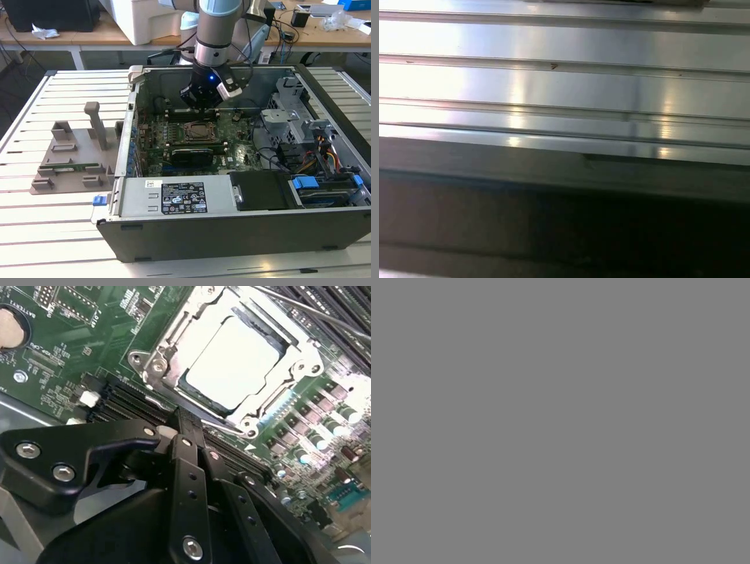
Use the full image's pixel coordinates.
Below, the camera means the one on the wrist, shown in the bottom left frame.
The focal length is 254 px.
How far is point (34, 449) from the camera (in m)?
0.075
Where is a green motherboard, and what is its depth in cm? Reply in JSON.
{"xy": [70, 356], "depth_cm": 14.7}
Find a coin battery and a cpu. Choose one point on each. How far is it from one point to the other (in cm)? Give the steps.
Coin battery: pixel (5, 325), depth ≈ 13.1 cm
Cpu: pixel (235, 359), depth ≈ 14.4 cm
Gap across the image ≈ 12.5 cm
Depth gap = 14.4 - 13.1 = 1.3 cm
Straight-line distance = √(gap across the image² + depth gap²) = √(12.5² + 1.3²) = 12.6 cm
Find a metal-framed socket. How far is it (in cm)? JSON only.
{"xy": [153, 361], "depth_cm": 14.5}
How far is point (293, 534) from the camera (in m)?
0.096
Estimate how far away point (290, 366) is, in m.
0.149
